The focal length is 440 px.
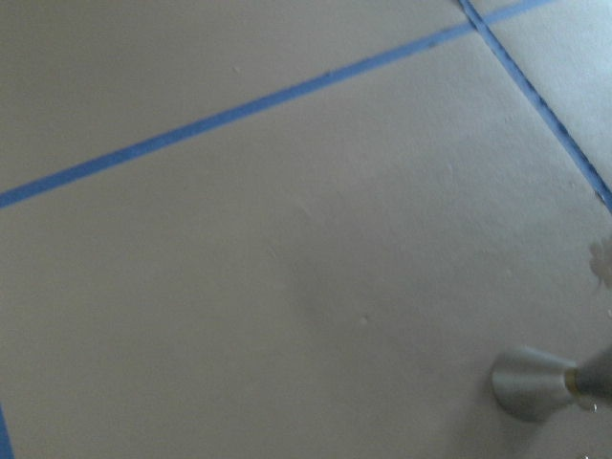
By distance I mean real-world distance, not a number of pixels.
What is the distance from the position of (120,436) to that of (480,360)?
210 mm

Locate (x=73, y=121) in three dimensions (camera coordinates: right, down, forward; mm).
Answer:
(-158, -75, 300)

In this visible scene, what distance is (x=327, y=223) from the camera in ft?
0.953

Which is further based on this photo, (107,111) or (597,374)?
(107,111)

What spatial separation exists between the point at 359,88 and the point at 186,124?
0.415 feet

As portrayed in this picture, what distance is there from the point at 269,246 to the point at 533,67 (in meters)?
0.251

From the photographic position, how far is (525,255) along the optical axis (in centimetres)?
29.3

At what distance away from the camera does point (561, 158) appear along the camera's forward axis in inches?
12.61

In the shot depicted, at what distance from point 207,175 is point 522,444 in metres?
0.251

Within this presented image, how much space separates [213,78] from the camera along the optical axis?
1.051 feet

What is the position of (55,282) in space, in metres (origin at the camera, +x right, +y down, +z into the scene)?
(-0.149, 0.030, 0.265)

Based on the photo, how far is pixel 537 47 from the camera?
0.353m

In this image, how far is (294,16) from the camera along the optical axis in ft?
1.130

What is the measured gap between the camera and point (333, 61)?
1.093 feet

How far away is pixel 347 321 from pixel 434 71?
0.202 m

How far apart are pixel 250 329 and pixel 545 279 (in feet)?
0.631

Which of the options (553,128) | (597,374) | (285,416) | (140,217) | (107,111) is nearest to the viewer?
(597,374)

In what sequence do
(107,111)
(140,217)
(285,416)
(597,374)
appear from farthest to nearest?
(107,111) > (140,217) > (285,416) > (597,374)

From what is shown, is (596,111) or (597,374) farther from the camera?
(596,111)

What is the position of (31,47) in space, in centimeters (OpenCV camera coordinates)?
(-19.8, -13.3, 31.7)

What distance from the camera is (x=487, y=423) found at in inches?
10.12

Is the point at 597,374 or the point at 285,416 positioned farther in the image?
the point at 285,416

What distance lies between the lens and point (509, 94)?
1.100 ft
